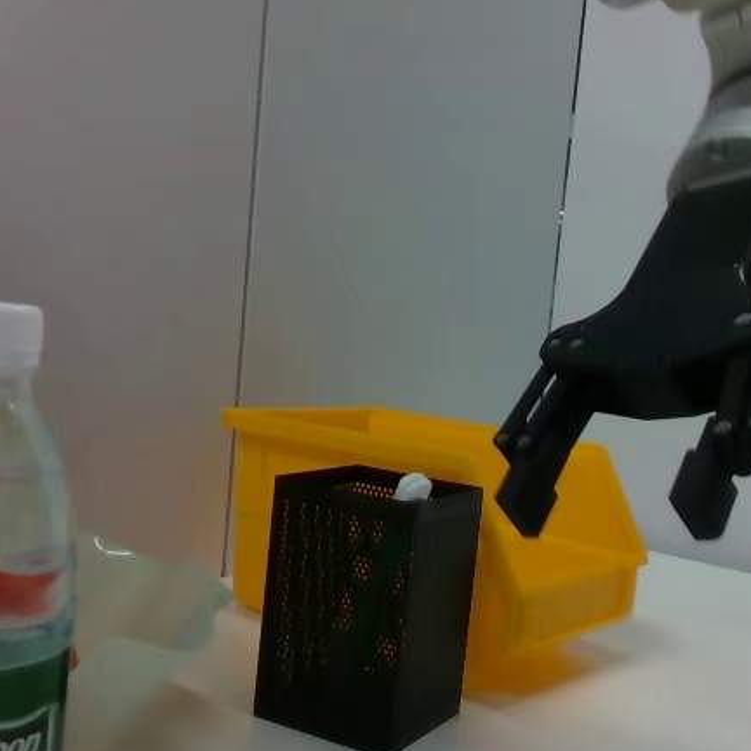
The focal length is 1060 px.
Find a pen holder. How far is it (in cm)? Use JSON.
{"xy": [369, 571], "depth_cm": 45.0}
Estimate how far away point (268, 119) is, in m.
0.693
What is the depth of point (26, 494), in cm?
29.6
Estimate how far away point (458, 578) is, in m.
0.485
